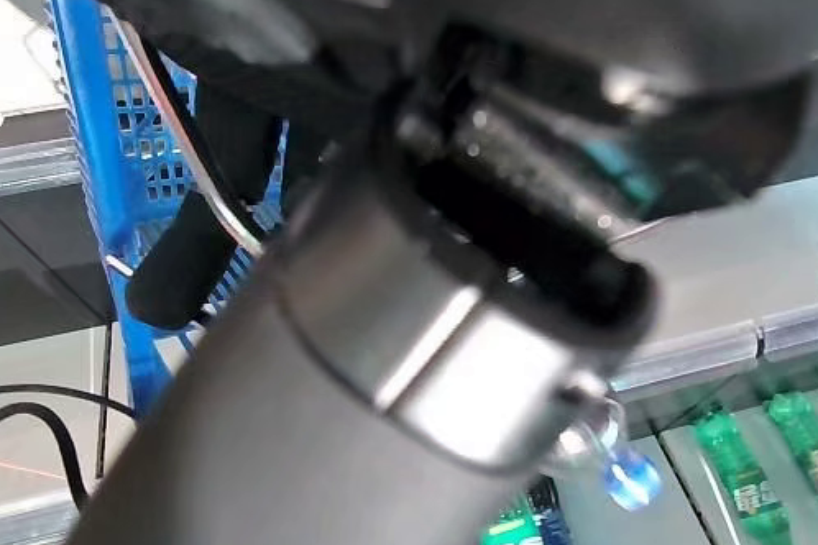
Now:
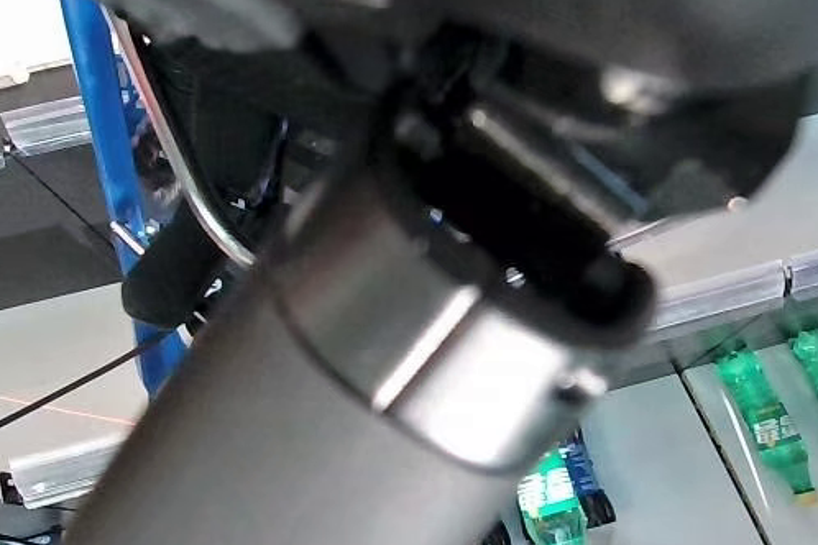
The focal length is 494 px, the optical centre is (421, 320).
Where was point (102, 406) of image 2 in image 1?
[41, 462]
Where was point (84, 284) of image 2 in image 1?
[41, 332]
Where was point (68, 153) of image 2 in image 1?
[34, 196]
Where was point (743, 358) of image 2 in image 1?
[719, 420]
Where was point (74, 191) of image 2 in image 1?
[37, 234]
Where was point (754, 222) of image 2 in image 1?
[723, 285]
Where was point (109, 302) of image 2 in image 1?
[68, 350]
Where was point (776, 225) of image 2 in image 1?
[744, 289]
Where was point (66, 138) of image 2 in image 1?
[34, 181]
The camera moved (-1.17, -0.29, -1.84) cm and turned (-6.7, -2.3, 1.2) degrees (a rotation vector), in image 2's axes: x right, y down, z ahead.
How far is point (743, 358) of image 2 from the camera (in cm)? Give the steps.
In image 1: (719, 420)
Lens distortion: small
Without the rotation = (719, 420) rotated by (6.7, 2.3, -1.2) degrees = (743, 356)
Shift in y = 356 − 358 = -2 px, too small to triangulate
Depth ≈ 73.5 cm
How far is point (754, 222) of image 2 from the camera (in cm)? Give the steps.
In image 1: (723, 285)
Lens distortion: small
Without the rotation = (723, 285) rotated by (6.7, 2.3, -1.2) degrees = (755, 218)
Shift in y = 218 − 222 = -4 px, too small to triangulate
Depth ≈ 83.8 cm
